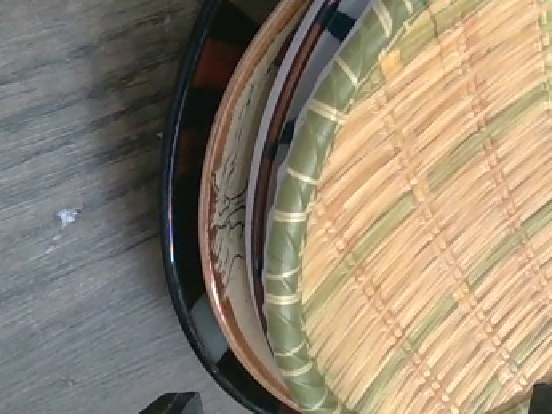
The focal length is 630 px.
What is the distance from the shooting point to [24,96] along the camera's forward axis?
16.0 cm

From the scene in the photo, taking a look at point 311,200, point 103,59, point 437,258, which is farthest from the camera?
point 437,258

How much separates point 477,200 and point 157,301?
104 mm

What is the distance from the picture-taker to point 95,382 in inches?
7.96

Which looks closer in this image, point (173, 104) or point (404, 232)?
point (173, 104)

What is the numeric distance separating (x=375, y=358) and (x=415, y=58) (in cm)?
8.8

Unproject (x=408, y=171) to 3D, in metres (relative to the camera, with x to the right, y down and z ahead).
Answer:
(0.035, -0.009, 0.164)

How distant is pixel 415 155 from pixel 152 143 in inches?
2.87

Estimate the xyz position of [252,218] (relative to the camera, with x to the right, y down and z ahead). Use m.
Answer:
(-0.005, 0.003, 0.148)

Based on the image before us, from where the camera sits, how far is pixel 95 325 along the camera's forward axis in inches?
7.66

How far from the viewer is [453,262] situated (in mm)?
191

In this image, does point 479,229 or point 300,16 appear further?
point 479,229

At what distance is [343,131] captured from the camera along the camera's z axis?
0.465 feet

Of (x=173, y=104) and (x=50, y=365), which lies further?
(x=50, y=365)

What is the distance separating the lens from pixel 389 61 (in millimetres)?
141

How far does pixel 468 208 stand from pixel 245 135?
76 millimetres

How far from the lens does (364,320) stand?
175 mm

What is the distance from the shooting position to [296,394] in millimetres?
163

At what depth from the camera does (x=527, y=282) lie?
21.1 centimetres

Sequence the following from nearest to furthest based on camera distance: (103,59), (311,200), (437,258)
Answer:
(311,200)
(103,59)
(437,258)

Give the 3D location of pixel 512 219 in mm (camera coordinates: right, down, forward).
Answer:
(78, 4, 198)

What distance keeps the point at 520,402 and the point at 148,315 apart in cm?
13.6

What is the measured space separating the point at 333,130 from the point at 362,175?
22 mm
